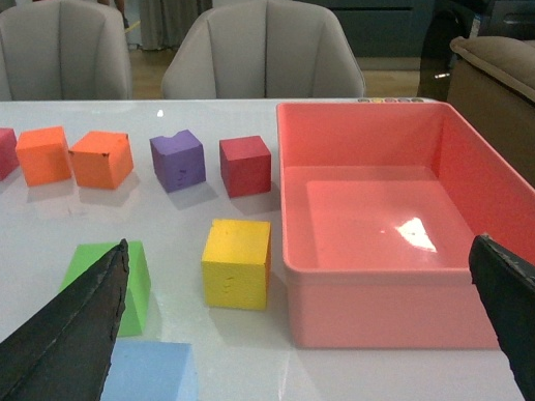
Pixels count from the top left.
Prompt: If the robot visits the yellow cube at (238, 250) first and then the mid-table blue block at (148, 370), which way does it travel between them, right or left?
Response: Left

Prompt: So that the arms' paths don't cross, which object should the right-hand arm in the image handle, the yellow cube at (238, 250) or the mid-table blue block at (148, 370)?
Response: The yellow cube

